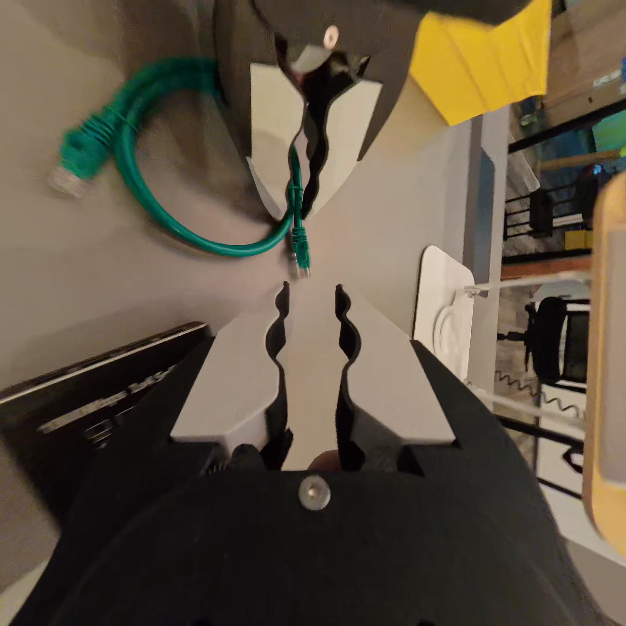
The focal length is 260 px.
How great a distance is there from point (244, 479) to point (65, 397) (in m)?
0.104

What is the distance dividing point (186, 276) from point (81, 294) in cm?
5.0

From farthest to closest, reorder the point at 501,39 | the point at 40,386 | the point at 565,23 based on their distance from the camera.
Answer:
the point at 565,23 → the point at 501,39 → the point at 40,386

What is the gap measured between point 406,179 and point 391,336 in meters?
0.285

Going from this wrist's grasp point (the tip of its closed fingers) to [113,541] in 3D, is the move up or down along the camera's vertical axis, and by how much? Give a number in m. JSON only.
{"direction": "down", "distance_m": 0.053}

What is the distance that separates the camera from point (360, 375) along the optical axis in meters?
0.080

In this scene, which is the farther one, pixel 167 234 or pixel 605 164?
pixel 605 164

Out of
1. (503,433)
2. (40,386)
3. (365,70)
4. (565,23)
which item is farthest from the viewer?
(565,23)

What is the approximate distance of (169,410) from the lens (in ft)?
0.225

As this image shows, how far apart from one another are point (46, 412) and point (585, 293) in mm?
4387

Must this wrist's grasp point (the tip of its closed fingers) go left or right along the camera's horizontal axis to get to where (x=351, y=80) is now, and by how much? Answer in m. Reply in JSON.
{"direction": "right", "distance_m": 0.019}

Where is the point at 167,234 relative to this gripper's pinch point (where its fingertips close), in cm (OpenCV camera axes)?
(-8.6, -3.2, 0.2)

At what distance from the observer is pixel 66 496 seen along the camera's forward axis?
108 millimetres

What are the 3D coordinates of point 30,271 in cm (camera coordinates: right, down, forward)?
(-12.9, -1.9, 12.0)

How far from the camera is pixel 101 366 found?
0.377 ft

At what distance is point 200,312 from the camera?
0.166 m

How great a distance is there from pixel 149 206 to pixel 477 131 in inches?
21.16

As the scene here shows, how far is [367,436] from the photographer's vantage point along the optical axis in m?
0.070

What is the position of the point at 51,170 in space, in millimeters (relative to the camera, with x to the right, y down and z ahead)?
(-123, -67, 124)

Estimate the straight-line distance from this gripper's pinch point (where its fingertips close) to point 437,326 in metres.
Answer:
0.255

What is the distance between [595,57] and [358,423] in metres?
4.139

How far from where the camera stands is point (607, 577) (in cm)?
336.7

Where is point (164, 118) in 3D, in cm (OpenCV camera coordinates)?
(-8.6, -11.3, 15.3)

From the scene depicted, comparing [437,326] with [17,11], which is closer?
[17,11]

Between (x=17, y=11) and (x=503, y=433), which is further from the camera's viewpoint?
(x=17, y=11)

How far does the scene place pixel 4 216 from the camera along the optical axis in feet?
0.376

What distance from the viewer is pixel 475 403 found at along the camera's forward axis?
0.072 m
